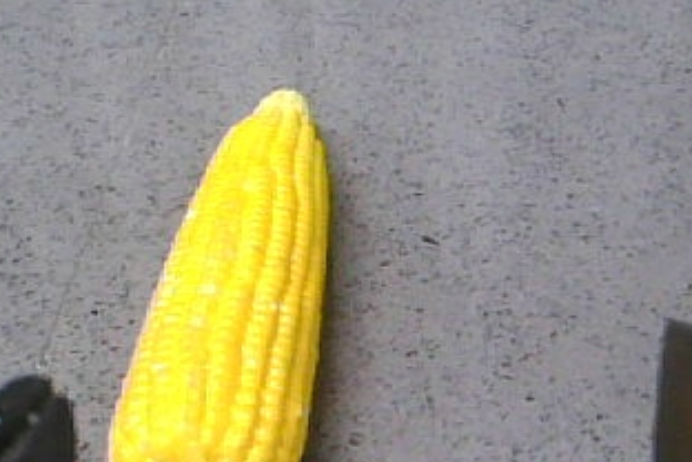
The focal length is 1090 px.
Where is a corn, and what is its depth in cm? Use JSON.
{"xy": [211, 412], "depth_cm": 27.4}
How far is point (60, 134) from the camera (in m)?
0.440
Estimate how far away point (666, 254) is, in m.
0.378
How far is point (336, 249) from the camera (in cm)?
38.4
